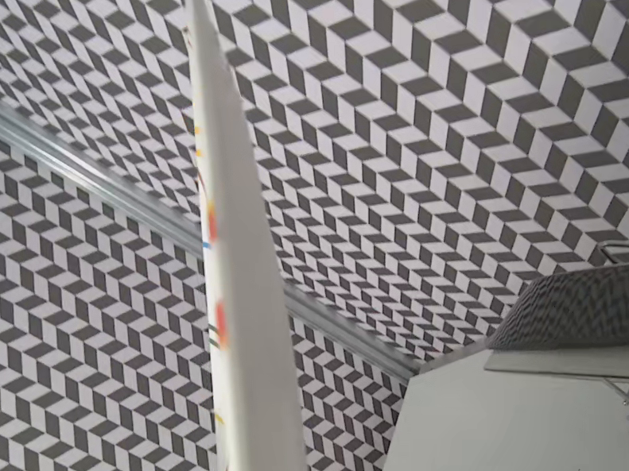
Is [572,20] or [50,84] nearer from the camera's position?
[572,20]

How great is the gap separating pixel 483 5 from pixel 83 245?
0.555m

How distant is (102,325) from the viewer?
2.291 feet

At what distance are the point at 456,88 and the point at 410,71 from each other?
0.041 meters

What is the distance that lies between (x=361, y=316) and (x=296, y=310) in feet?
0.326

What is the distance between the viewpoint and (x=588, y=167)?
50.4cm

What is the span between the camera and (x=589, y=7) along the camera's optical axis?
41.4cm

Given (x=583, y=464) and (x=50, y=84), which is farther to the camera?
(x=50, y=84)

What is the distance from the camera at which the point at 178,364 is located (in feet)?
2.385

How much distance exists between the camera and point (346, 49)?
19.67 inches

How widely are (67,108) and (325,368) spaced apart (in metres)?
0.492

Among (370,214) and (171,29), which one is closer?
(171,29)

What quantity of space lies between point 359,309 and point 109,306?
364mm

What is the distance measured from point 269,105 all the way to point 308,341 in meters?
0.360

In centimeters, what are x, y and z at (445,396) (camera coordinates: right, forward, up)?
(17.4, 71.0, -20.4)

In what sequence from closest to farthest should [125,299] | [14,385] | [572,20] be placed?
[572,20], [14,385], [125,299]

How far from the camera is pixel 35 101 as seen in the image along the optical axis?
70.5cm

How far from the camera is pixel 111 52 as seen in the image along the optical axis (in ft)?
1.961

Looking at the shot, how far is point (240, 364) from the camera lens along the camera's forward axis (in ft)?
0.227

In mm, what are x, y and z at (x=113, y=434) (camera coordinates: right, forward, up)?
(-265, 649, -245)

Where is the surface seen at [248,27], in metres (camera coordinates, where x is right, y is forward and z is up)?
(-0.062, 0.517, 0.168)

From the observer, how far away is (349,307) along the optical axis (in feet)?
2.672

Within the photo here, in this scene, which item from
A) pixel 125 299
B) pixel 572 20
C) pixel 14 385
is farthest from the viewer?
pixel 125 299
